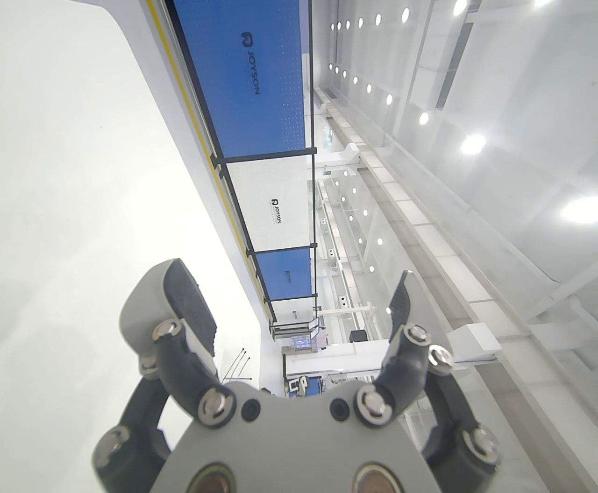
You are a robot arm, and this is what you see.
Prompt: If you stretched a string from the surface at x=477, y=367 straight to the surface at x=207, y=440, how long would it be in m? Reply in plain English.
Response: Somewhere around 4.12 metres.

Prompt: Give the depth of the surface at x=459, y=29 relative to the camera. Give it in m. Reply in plain English.
Response: About 2.76 metres from the camera.

Prompt: Judging from the image, how far is the surface at x=409, y=141 from the surface at x=352, y=313 in m? Reply in plain English.
Response: Estimated: 3.68 metres.

Prompt: Please report the distance between the lens and the surface at x=207, y=440. Give it in m. Reply in plain English.
Response: The surface at x=207, y=440 sits about 0.05 metres away.

Prompt: From the camera, how far is the surface at x=437, y=267 in m? Reply in plain English.
Response: That's 3.26 metres.

Prompt: please estimate depth for the surface at x=409, y=141
Give it in m. Reply in plain English.
Response: Roughly 3.97 metres from the viewpoint.

Prompt: Note to self: check how much farther the surface at x=352, y=313 is from the camera than the surface at x=529, y=436. Give it in m. Reply in plain English.
Response: It's 2.33 metres farther away.

